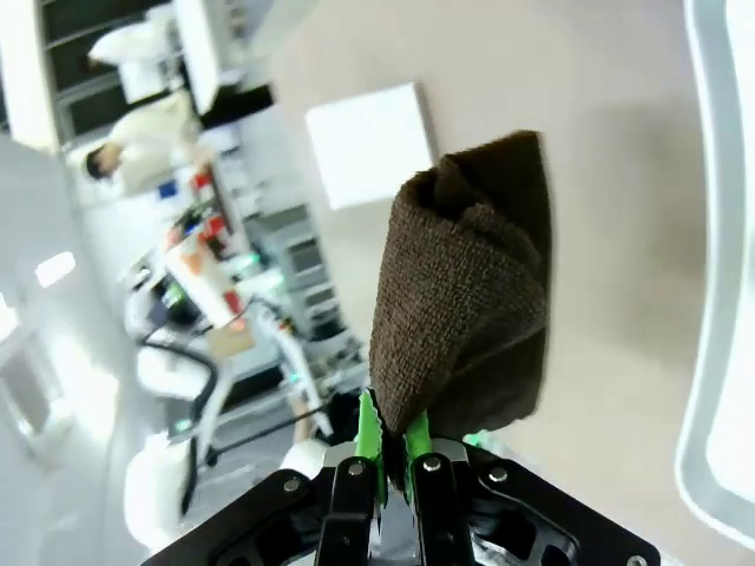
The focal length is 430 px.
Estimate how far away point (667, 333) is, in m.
0.246
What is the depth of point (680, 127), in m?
0.186
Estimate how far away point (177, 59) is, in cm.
354.6
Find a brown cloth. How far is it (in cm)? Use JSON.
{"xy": [457, 344], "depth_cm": 12.1}
